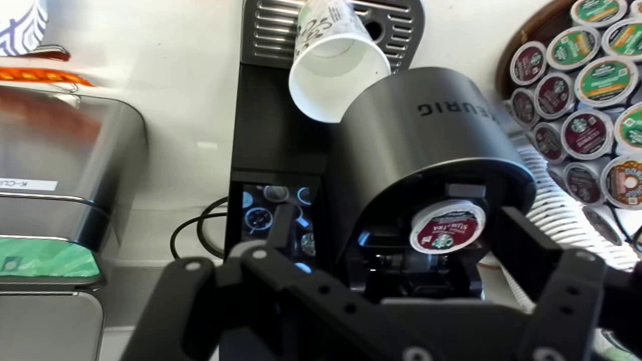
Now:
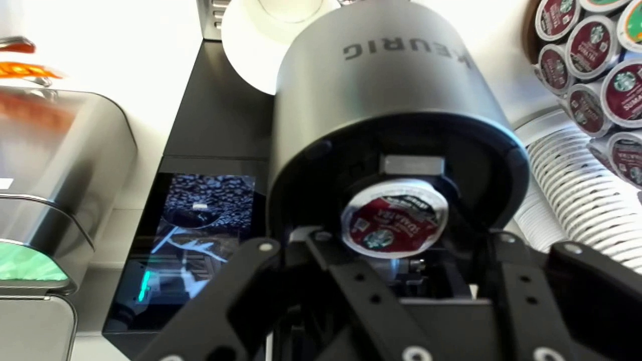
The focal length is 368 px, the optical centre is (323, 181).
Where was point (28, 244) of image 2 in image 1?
[77, 241]
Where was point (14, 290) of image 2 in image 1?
[39, 286]
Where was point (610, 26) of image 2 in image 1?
[569, 82]
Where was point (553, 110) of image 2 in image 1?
[516, 134]
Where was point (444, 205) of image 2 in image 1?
[484, 217]
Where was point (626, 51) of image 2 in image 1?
[579, 102]
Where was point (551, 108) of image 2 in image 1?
[514, 133]
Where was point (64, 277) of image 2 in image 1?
[93, 273]
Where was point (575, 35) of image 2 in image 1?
[542, 84]
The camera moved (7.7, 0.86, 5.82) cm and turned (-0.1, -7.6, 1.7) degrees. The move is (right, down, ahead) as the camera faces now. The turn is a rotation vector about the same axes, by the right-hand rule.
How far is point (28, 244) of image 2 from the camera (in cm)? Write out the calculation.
Same point in image 1: (77, 241)
Lens distortion: small
Without the rotation = (77, 241) rotated by (0.1, 7.6, -1.7) degrees = (144, 242)
Shift in x = 144 − 28 = 116 px
Pixels from centre = 144 − 323 = -179 px
Depth = (focal length × move right − pixels from centre × move ahead) / shift = (368 × 7.7 − (-179) × 5.82) / 116 = (2833.6 − (-1041.78)) / 116 = 3875.38 / 116 = 33.4 cm
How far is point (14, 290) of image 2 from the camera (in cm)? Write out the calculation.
Same point in image 1: (39, 286)
Lens distortion: small
Without the rotation = (39, 286) rotated by (0.1, 7.6, -1.7) degrees = (113, 283)
Shift in x = 113 − 14 = 99 px
Pixels from centre = 113 − 323 = -210 px
Depth = (focal length × move right − pixels from centre × move ahead) / shift = (368 × 7.7 − (-210) × 5.82) / 99 = (2833.6 − (-1222.2)) / 99 = 4055.8 / 99 = 41.0 cm
